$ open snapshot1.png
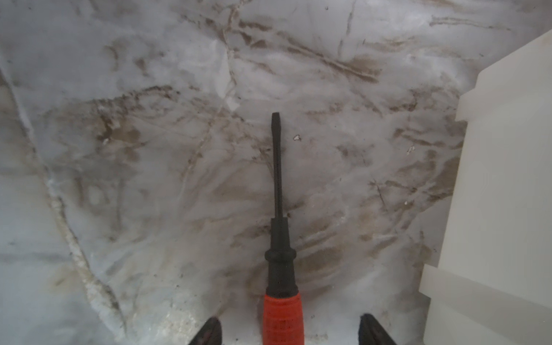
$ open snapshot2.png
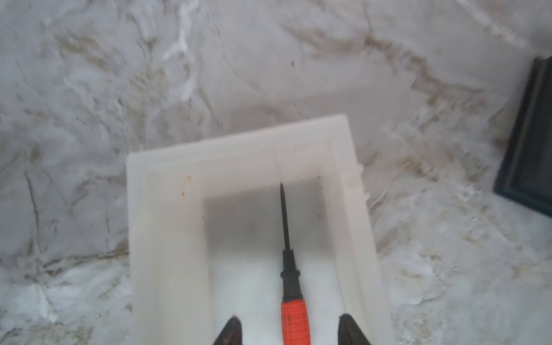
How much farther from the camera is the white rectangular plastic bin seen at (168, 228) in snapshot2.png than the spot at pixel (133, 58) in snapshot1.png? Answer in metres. 0.024 meters
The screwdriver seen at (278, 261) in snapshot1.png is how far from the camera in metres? ~0.114 meters
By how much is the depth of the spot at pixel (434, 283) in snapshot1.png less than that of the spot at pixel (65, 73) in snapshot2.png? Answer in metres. 0.131 meters
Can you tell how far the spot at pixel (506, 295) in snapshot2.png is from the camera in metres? ~0.166 meters
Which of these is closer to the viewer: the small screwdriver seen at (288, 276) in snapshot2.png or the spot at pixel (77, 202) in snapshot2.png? the small screwdriver seen at (288, 276) in snapshot2.png
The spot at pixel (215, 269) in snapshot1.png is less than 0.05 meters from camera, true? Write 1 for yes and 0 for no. 0
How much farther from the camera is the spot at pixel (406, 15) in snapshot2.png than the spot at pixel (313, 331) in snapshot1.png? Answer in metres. 0.105 meters
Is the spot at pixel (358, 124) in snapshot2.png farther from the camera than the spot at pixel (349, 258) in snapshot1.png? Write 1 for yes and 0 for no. 1
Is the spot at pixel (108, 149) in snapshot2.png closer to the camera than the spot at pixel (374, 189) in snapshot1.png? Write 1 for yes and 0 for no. 0
